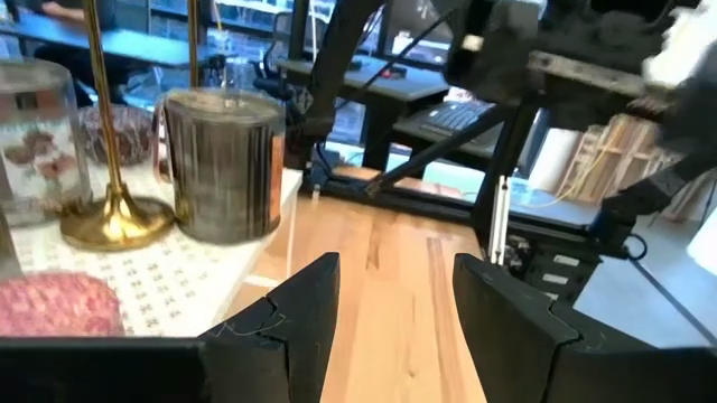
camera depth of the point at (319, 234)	23in.
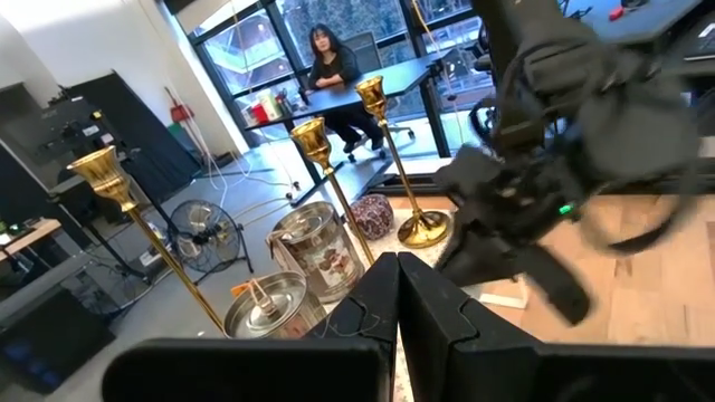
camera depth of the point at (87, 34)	169in.
